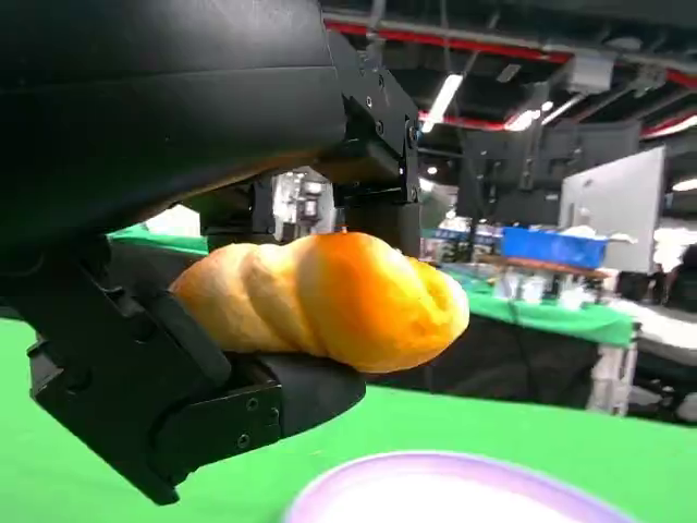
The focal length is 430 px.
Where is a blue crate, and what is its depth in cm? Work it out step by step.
Pixel: (542, 245)
Opposite edges: (502, 240), (603, 255)
Span in the image = √((603 − 502)² + (255 − 240)²) = 102 px
Actual span ≈ 23.7 cm
Distance = focal length × actual span / span in the image = 430 × 23.7 / 102 = 99.9 cm
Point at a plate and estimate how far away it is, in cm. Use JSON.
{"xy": [405, 487], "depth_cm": 27.1}
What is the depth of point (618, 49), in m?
4.089
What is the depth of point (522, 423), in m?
0.439
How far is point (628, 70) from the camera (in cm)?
435.6
